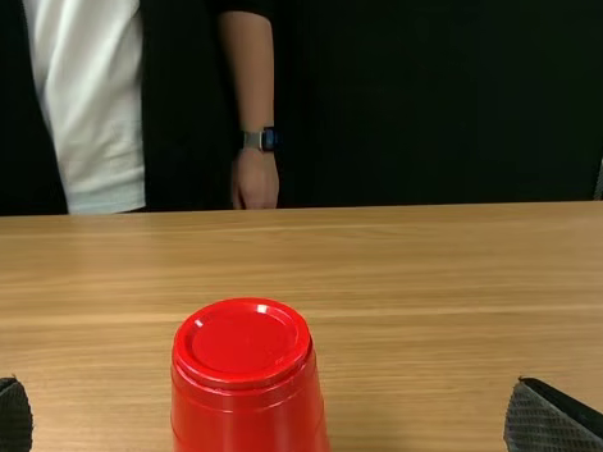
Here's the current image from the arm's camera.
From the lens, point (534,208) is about 63.3 cm away.
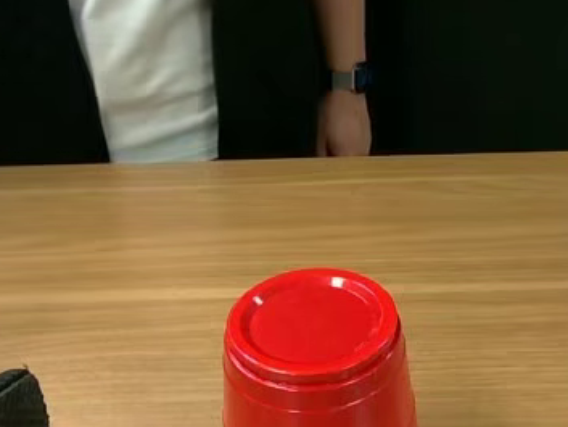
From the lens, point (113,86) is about 66.2 cm away.
